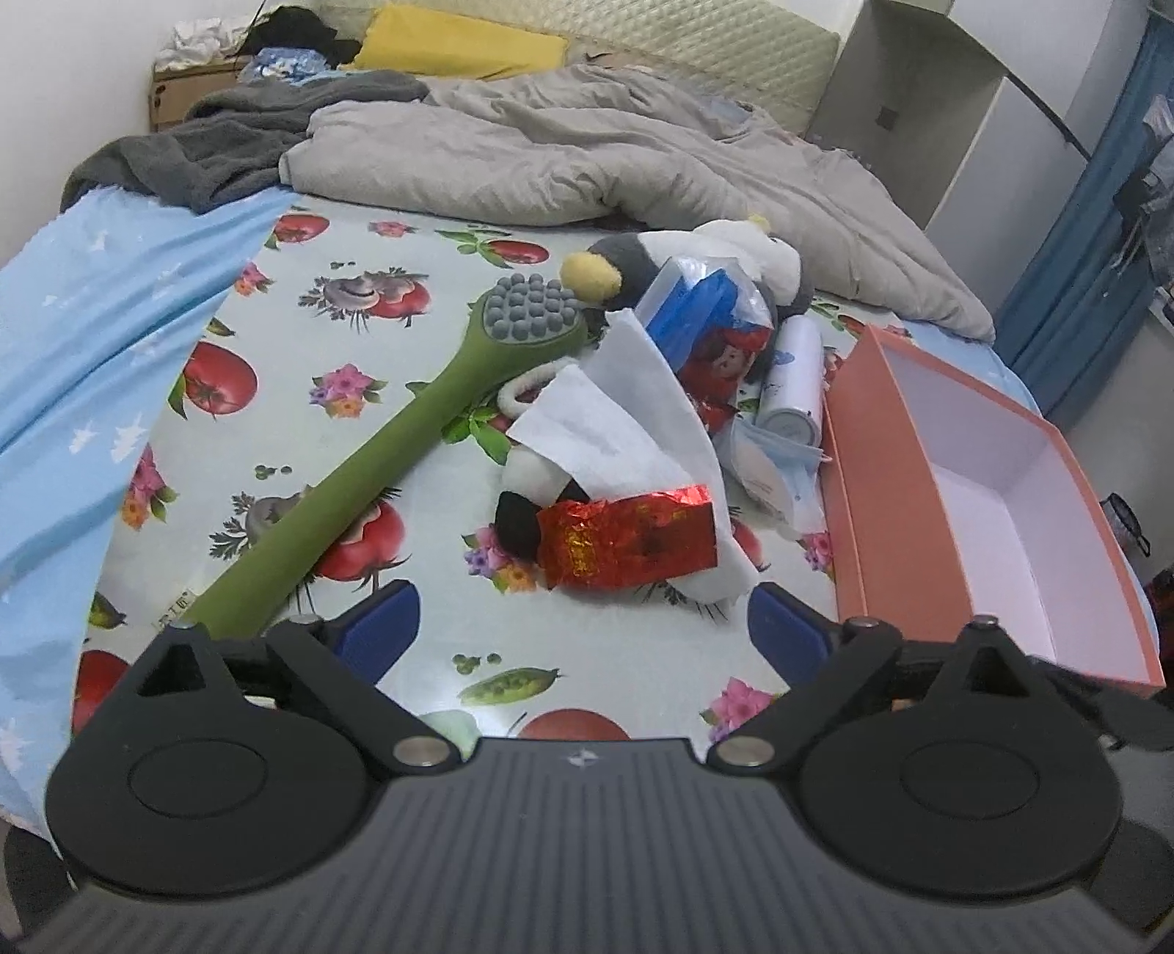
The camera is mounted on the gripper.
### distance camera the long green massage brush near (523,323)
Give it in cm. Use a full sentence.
The range from the camera to the long green massage brush near (523,323) is 42.4 centimeters.

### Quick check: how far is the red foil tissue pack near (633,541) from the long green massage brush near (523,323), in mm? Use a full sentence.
The estimated distance from the long green massage brush near (523,323) to the red foil tissue pack near (633,541) is 206 millimeters.

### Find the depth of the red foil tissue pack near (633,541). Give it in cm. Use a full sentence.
The estimated depth of the red foil tissue pack near (633,541) from the camera is 31.1 centimeters.

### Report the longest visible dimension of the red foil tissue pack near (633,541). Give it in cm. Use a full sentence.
The longest visible dimension of the red foil tissue pack near (633,541) is 10.3 centimeters.

